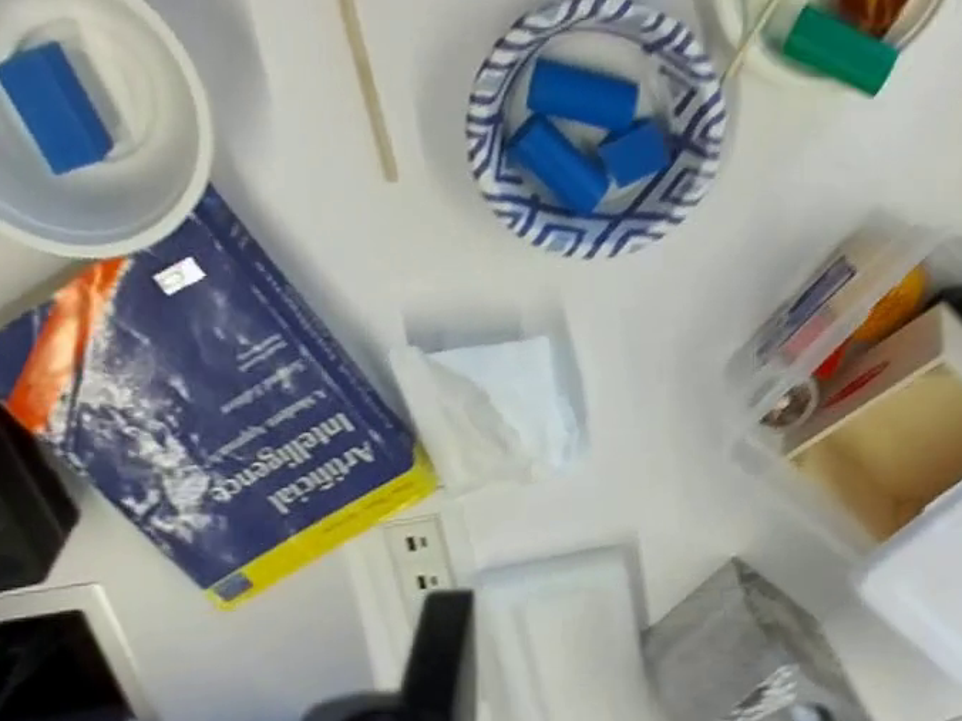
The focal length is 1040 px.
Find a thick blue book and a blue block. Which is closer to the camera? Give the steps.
Thick blue book: at (172, 371), depth ≈ 65.1 cm
Blue block: at (40, 84), depth ≈ 56.0 cm
Depths: 56.0 < 65.1
Answer: blue block
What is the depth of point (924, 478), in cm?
75.3
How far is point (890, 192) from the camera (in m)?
0.681
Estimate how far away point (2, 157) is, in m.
0.586
